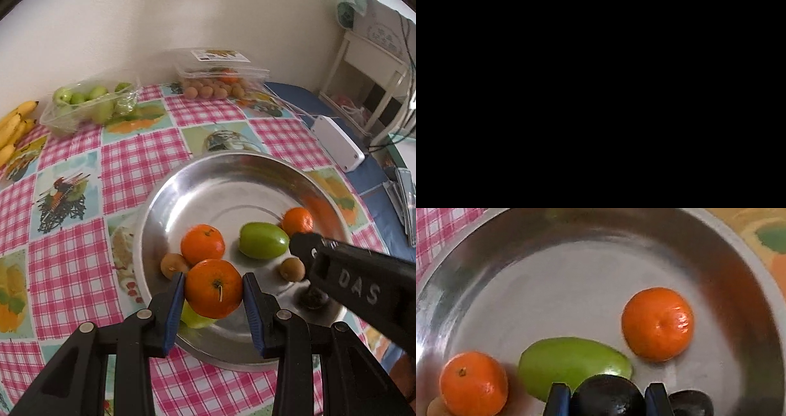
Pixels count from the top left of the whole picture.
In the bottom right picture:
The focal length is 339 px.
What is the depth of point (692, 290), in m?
0.189
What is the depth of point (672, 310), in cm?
16.1
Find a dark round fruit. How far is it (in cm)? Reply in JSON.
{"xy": [608, 406], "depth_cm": 11.1}
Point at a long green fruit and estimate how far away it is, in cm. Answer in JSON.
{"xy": [575, 364], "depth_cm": 16.2}
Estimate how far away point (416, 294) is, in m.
0.199
